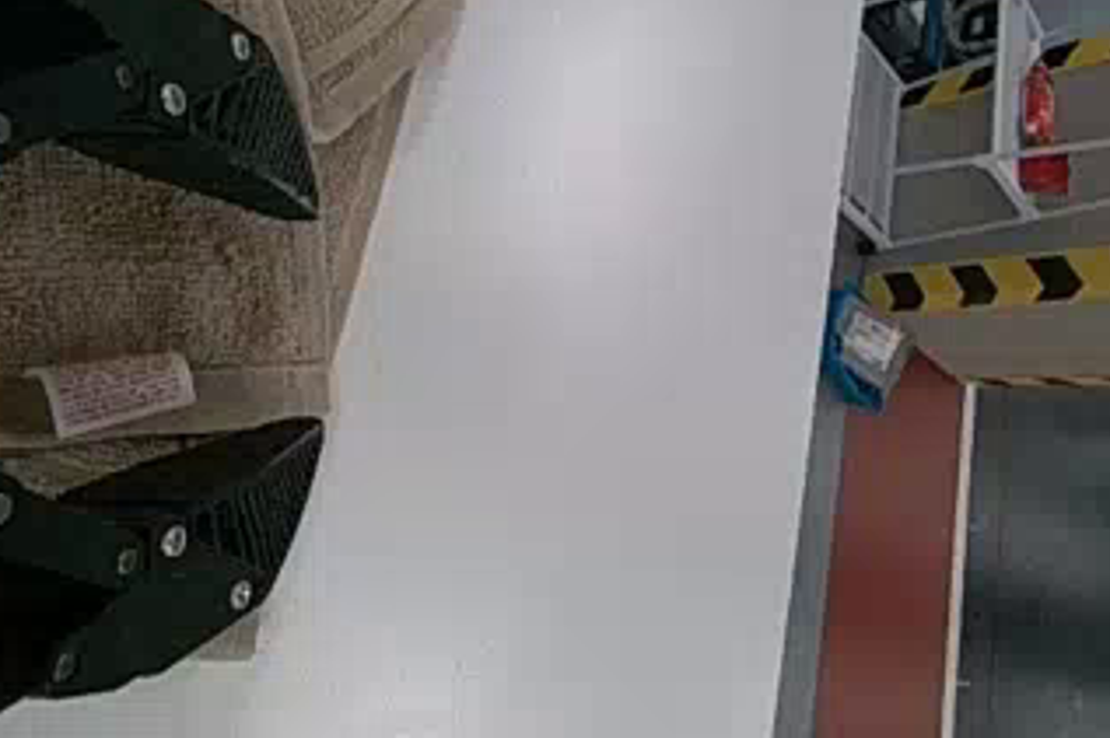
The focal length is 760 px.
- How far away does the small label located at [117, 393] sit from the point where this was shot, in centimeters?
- 17.4 cm
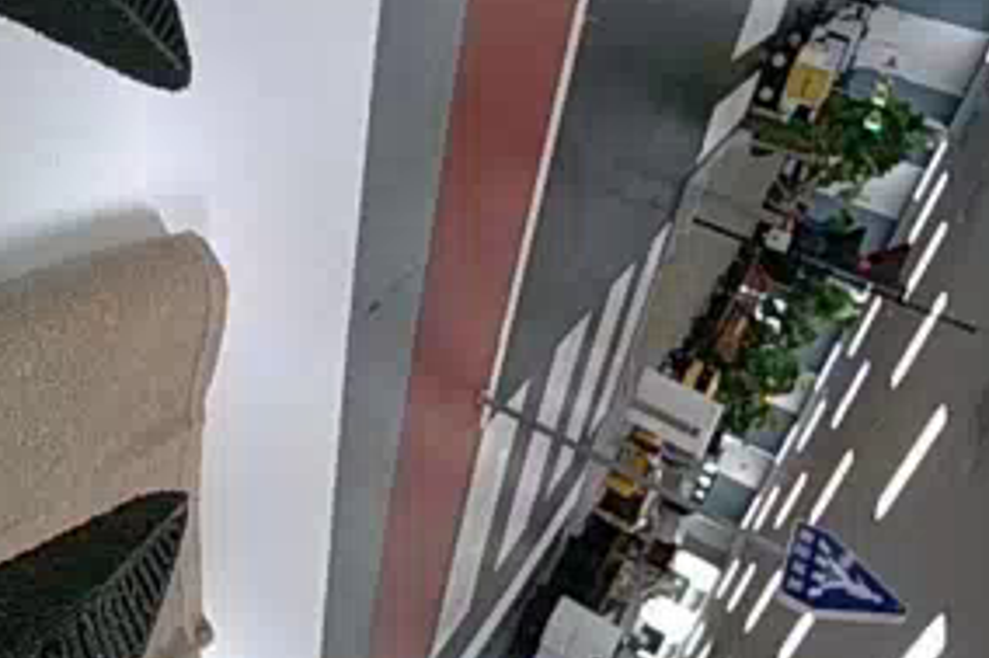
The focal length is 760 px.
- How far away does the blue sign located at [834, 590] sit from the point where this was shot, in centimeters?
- 303.5 cm
